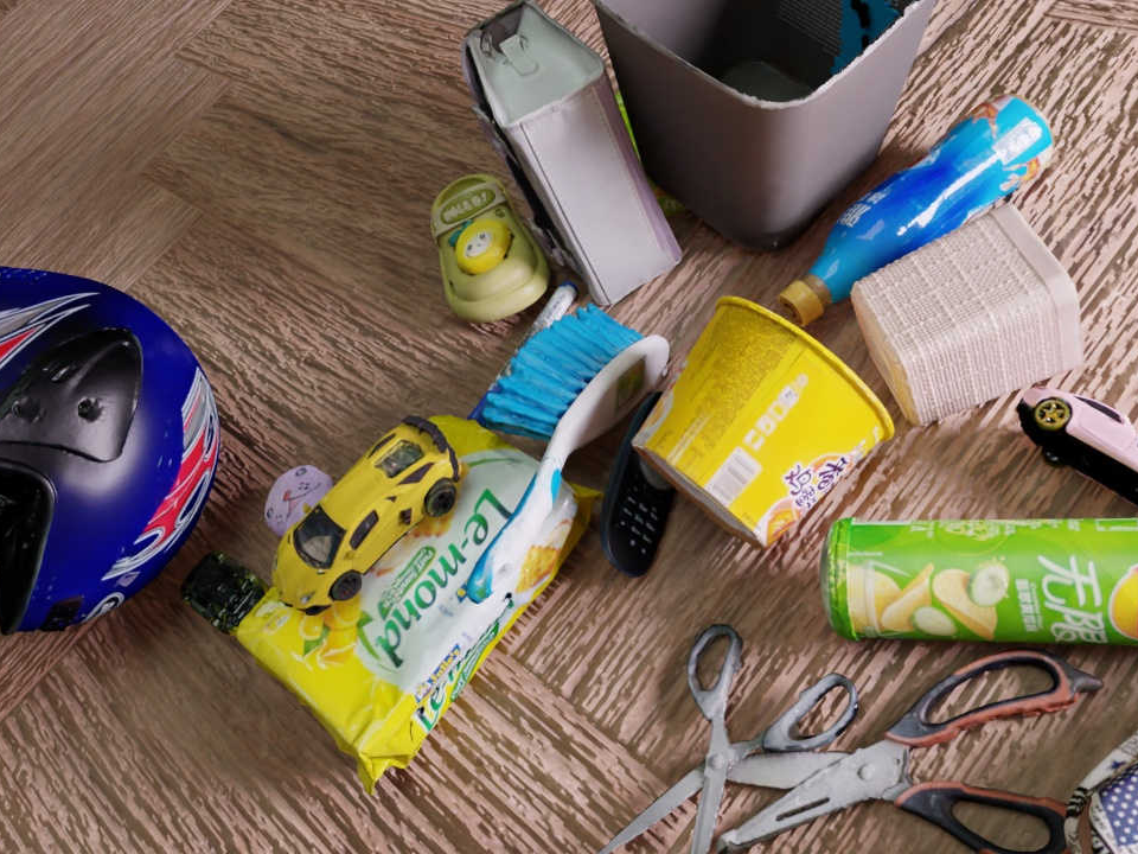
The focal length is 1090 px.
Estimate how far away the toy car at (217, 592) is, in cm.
83.4
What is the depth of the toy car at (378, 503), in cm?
73.0
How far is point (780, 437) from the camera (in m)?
0.63
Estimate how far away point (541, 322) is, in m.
0.86
